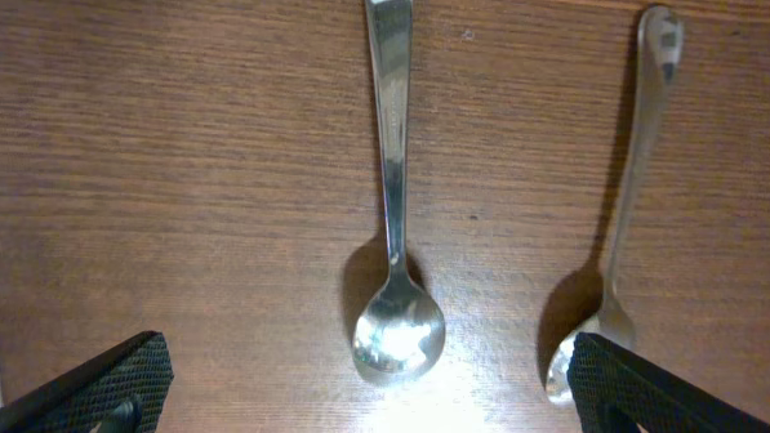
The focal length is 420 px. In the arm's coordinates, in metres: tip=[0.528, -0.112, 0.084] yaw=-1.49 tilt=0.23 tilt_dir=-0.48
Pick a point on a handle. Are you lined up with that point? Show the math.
Handle: at (659, 26)
Going straight down, the gripper lands at: (340, 232)
Offset right in the picture ≈ 0.131 m
Offset up in the picture ≈ 0.087 m
Picture right, in the arm's axes = (cos(yaw), sin(yaw)) = (cos(-1.49), sin(-1.49)) = (0.081, -0.997)
Picture up, in the arm's axes = (-sin(yaw), cos(yaw)) = (0.997, 0.081)
Move = offset right * picture right + offset up * picture up = 0.131 * (0.081, -0.997) + 0.087 * (0.997, 0.081) = (0.097, -0.124) m
Goal = tip + move = (0.528, -0.112) + (0.097, -0.124) = (0.625, -0.236) m
Distance to move = sqrt(0.097^2 + (-0.124)^2) = 0.157 m
Lined up (within 0.02 m)? 0.157 >= 0.02, so no
